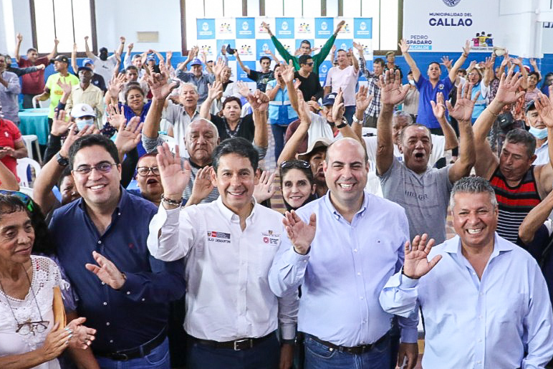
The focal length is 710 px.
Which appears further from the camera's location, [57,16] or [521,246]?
[57,16]

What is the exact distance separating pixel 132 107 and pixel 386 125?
3202 mm

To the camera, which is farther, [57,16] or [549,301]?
[57,16]

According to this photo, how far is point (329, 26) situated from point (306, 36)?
560 millimetres

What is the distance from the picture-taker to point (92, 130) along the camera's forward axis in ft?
14.5

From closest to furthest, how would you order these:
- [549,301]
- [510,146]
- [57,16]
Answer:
[549,301]
[510,146]
[57,16]

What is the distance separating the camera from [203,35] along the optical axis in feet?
45.6

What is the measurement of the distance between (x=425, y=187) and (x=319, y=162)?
0.62 m

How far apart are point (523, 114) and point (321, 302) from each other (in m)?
4.18

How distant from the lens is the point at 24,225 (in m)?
2.56

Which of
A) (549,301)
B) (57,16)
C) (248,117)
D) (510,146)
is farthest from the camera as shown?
(57,16)

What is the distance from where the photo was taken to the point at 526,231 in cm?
312

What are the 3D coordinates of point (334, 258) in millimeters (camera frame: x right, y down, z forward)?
(238, 298, 2832)

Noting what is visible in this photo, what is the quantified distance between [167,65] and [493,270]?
10294 mm

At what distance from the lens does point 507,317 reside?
2589 millimetres

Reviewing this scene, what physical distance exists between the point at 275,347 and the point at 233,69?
11.4m

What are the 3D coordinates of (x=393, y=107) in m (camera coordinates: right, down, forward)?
(0.67, -0.44, 4.02)

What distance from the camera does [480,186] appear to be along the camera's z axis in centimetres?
259

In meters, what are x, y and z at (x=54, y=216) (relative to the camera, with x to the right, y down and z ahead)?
(-0.89, 0.13, 2.97)

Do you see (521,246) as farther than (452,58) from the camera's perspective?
No

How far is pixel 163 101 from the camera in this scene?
480 centimetres

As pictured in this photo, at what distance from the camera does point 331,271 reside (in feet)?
9.32

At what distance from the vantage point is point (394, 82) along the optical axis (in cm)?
433
